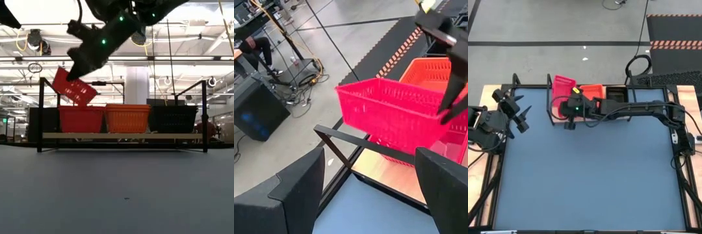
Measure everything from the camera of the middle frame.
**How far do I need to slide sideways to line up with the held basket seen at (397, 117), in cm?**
4.4 centimetres to the right

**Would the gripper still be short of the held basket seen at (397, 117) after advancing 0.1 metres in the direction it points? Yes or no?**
yes

